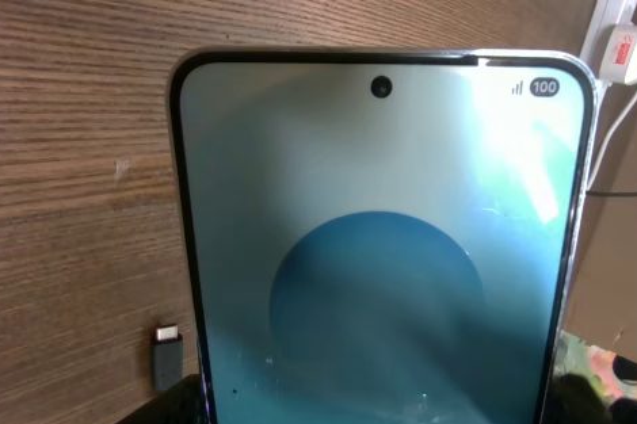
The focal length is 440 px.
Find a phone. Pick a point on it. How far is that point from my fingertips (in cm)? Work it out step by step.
Where the fingertips would meet: pixel (370, 400), depth ≈ 9.5 cm
Phone: pixel (381, 167), depth ≈ 7.6 cm
Forward = object depth − fingertip depth = 7.6 − 9.5 = -1.9 cm
Right of the fingertips ≈ 0.2 cm
Down from the fingertips ≈ -4.7 cm
Total distance = √(forward² + right² + down²) = √((-1.9)² + 0.2² + (-4.7)²) = 5.1 cm
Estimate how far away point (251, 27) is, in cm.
16.2
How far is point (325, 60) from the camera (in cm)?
7.2
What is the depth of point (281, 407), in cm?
8.8
